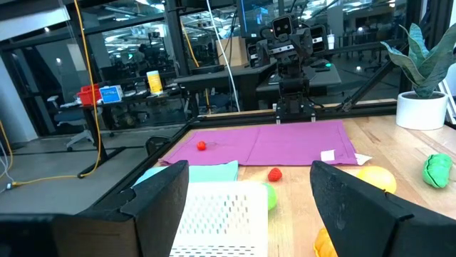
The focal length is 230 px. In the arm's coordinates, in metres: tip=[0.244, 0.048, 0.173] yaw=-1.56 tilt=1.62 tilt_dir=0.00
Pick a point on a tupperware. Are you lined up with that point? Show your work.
Tupperware: pixel (221, 215)
Where the gripper would land if it went straight down: below the image
Gap right in the image ≈ -0.041 m
Gap up in the image ≈ 0.163 m
Image right, in the arm's axes = (cos(yaw), sin(yaw)) = (cos(-1.56), sin(-1.56)) = (0.011, -1.000)
Image up, in the arm's axes = (-sin(yaw), cos(yaw)) = (1.000, 0.011)
Move = gap right * image right + gap up * image up = -0.041 * (0.011, -1.000) + 0.163 * (1.000, 0.011) = (0.163, 0.043) m
Target = tip + move = (0.244, 0.048) + (0.163, 0.043) = (0.407, 0.091) m
Length of the move = sqrt(0.163^2 + 0.043^2) = 0.169 m
Lined up (within 0.02 m)? 0.169 >= 0.02, so no
